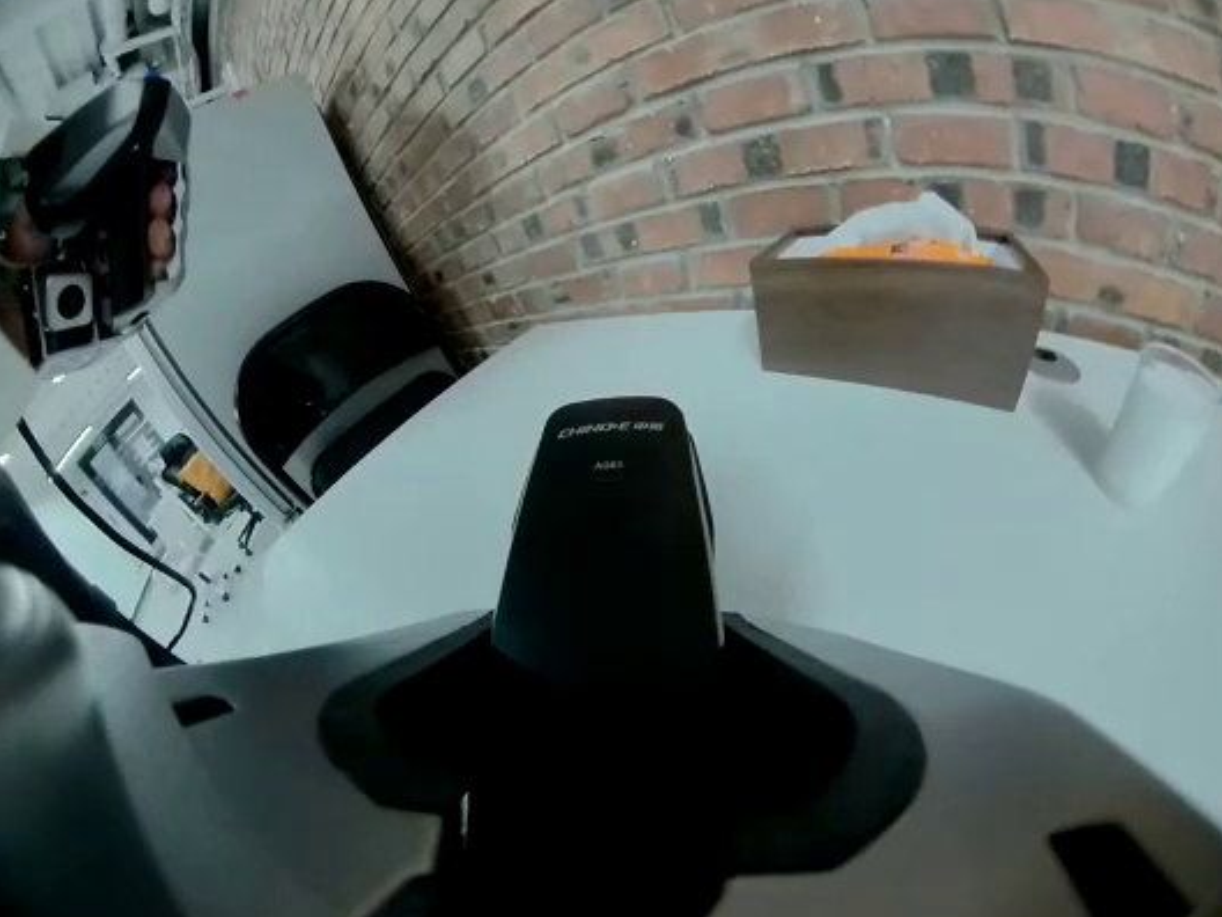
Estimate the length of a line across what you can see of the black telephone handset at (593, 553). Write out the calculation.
True size ~ 6.0 cm
Edge pixels: (508, 560), (711, 544)
Size in the image = sqrt((711 - 508)**2 + (560 - 544)**2) = 204 px
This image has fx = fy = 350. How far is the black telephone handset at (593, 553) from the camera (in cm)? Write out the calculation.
Distance = focal length * true size / size in the image = 350 * 6.0 / 204 = 10.3 cm
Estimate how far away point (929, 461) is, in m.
0.174
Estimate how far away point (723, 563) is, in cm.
18.0
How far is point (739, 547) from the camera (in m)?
0.183
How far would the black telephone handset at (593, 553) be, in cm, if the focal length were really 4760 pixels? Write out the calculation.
Distance = focal length * true size / size in the image = 4760 * 6.0 / 204 = 140.0 cm
